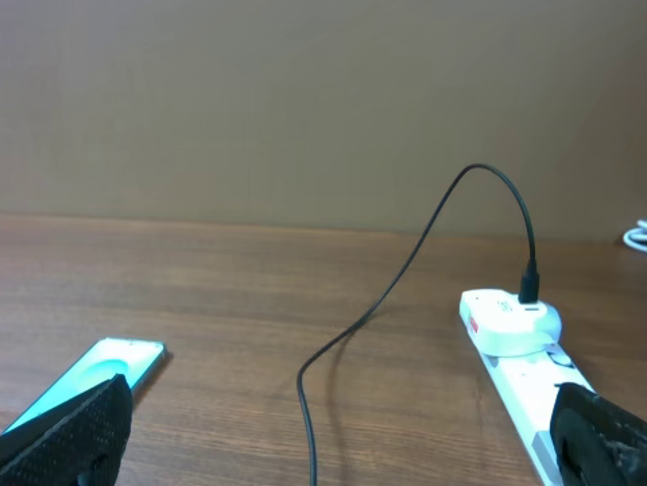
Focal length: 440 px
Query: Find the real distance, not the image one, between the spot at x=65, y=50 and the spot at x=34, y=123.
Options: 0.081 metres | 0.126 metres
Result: 0.126 metres
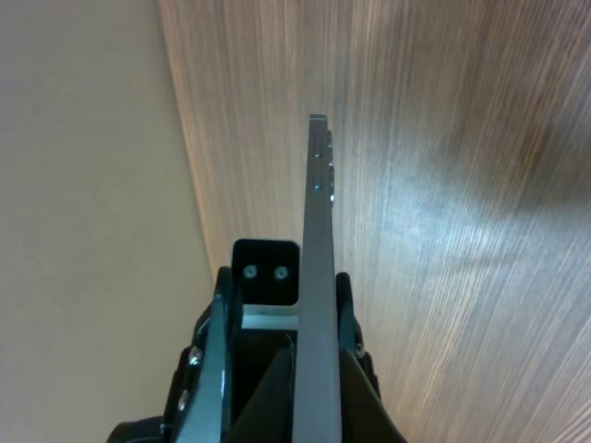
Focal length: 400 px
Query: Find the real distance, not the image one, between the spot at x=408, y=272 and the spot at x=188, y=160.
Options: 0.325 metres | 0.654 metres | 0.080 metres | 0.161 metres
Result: 0.325 metres
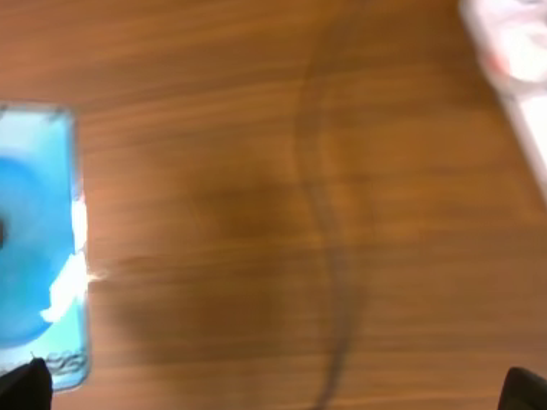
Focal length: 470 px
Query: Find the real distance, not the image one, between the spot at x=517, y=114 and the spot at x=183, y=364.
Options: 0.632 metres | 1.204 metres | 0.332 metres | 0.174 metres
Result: 0.332 metres
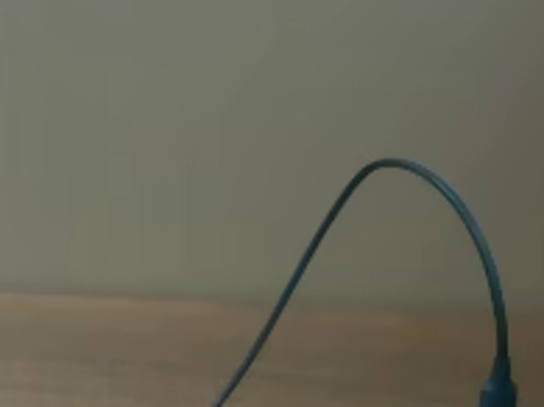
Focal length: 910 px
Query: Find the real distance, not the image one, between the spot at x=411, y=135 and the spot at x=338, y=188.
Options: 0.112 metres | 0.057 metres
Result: 0.057 metres
